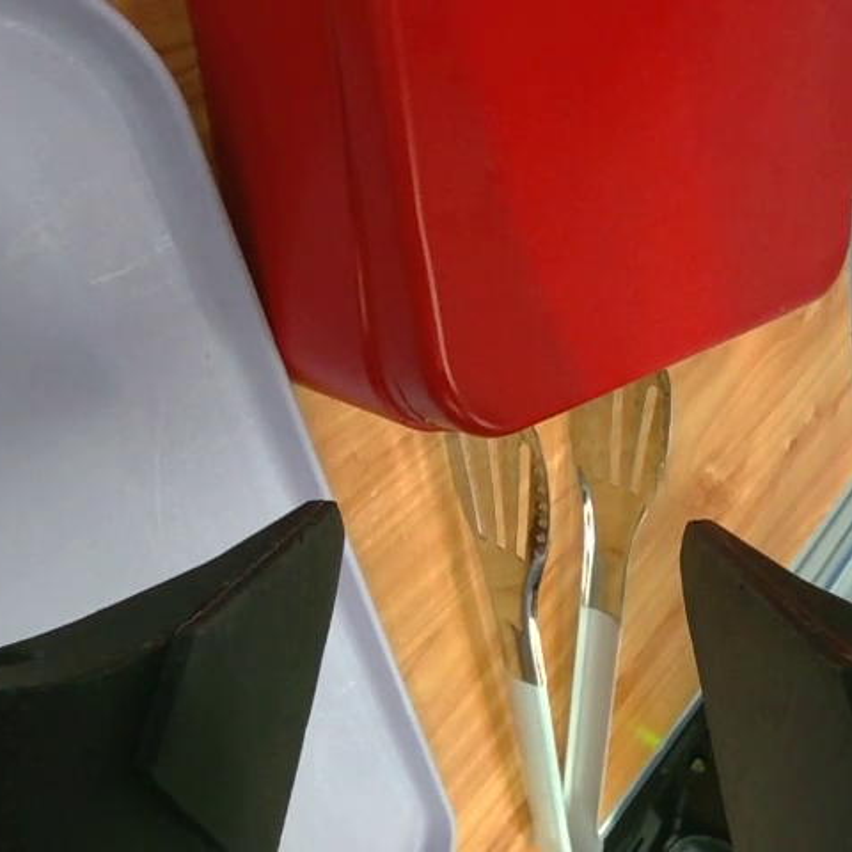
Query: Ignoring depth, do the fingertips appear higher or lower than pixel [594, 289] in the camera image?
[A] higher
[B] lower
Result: B
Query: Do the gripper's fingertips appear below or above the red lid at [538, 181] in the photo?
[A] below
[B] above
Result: A
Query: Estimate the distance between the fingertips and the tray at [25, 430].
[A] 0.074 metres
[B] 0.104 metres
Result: B
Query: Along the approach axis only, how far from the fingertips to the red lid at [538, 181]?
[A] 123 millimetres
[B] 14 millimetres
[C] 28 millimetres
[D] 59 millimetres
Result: D
